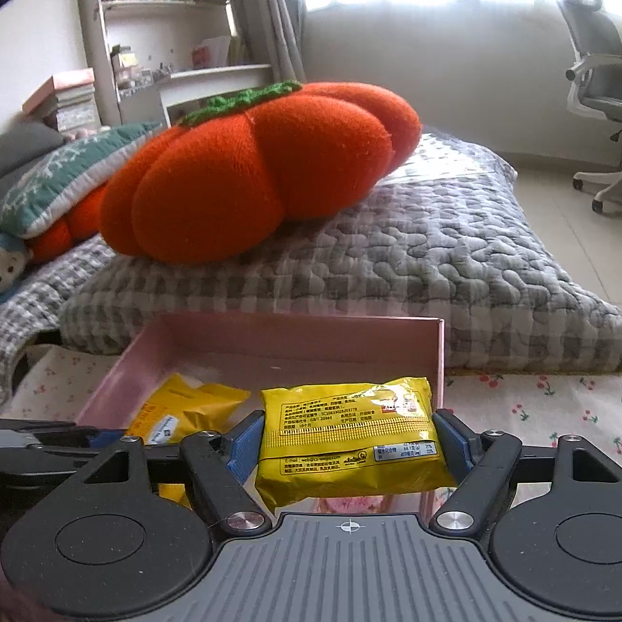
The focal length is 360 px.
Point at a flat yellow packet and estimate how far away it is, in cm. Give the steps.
Position in the image: (350, 445)
Endpoints: (259, 451), (435, 429)
Size in pixels = √((435 − 259)² + (451 − 429)²) = 177 px
Actual size ≈ 6.1 cm
Depth = focal length × actual size / size in pixels = 360 × 6.1 / 177 = 12.4 cm
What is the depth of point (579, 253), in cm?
98.1
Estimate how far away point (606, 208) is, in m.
1.23
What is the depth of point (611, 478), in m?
0.06
